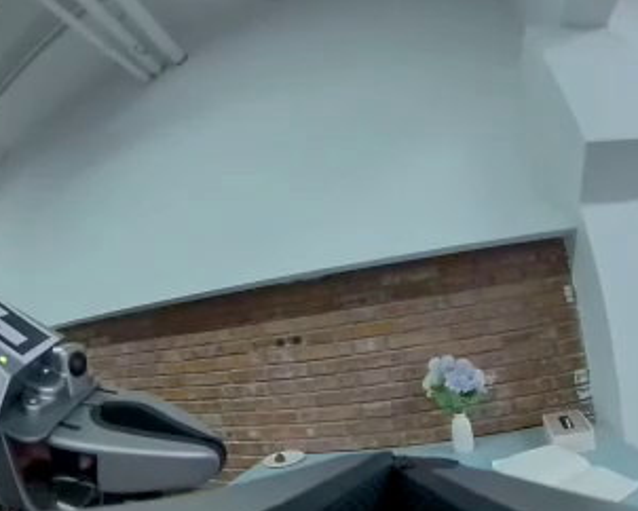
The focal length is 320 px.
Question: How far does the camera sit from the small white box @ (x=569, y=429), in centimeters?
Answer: Roughly 60.1 cm from the viewpoint.

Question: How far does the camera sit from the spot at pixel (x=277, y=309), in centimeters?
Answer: Roughly 125.3 cm from the viewpoint.

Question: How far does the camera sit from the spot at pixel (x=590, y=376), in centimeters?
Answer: Roughly 78.7 cm from the viewpoint.

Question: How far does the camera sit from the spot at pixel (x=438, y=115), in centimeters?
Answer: Roughly 108.0 cm from the viewpoint.

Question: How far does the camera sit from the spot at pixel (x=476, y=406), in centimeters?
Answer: Roughly 91.3 cm from the viewpoint.

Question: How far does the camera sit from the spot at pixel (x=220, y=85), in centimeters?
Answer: Roughly 149.7 cm from the viewpoint.

